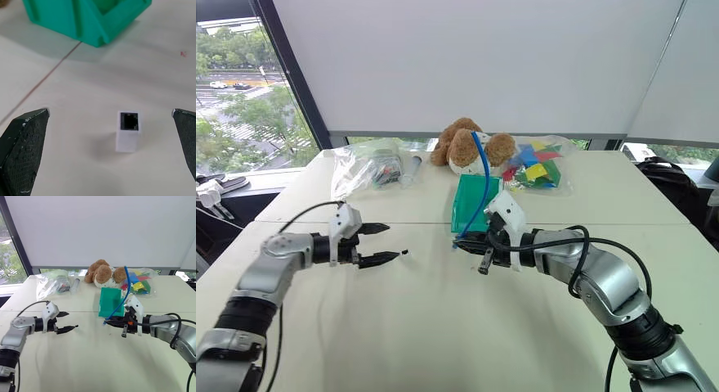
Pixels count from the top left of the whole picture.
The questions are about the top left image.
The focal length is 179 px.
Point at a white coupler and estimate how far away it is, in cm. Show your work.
Position in the image: (128, 130)
Opposite edges: (116, 131), (141, 132)
Size in pixels = √((141 − 116)² + (132 − 131)²) = 25 px
Real size ≈ 1.7 cm
Distance from the camera = focal length × real size ÷ size in pixels = 179 × 1.7 ÷ 25 = 12.2 cm
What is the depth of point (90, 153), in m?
0.150
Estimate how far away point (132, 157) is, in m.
0.148
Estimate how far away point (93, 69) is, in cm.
22.3
